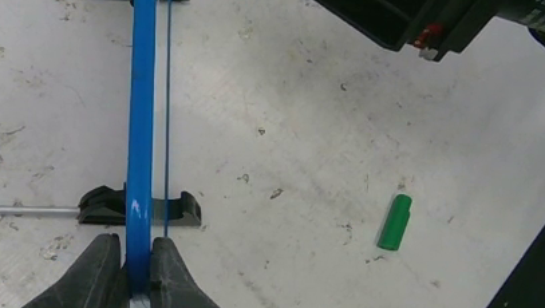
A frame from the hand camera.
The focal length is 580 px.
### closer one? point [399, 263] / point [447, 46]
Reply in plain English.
Point [447, 46] is nearer.

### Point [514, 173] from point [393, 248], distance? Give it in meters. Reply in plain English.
Around 0.131 m, point to point.

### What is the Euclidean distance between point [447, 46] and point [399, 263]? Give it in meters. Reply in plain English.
Approximately 0.167 m.

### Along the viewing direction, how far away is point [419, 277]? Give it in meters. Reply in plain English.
Point [419, 277] sits about 0.413 m away.

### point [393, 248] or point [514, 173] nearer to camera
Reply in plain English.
Going with point [393, 248].

